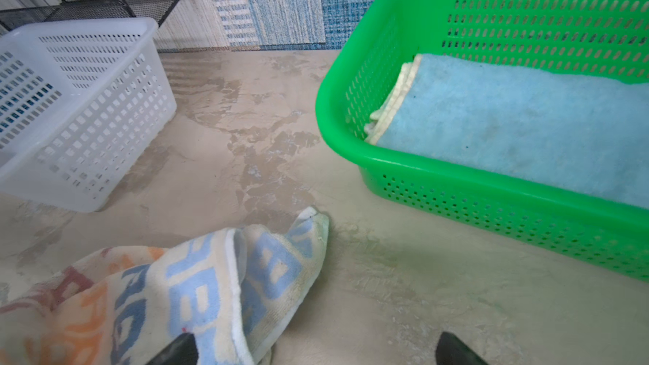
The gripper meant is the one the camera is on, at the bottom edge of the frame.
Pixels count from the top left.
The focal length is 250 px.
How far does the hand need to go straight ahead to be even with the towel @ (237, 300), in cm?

5.2 centimetres

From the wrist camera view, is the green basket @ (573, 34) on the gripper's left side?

No

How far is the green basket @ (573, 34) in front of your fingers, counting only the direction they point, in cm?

23.0 centimetres

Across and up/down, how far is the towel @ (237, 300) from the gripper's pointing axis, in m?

Left 0.048 metres, down 0.028 metres

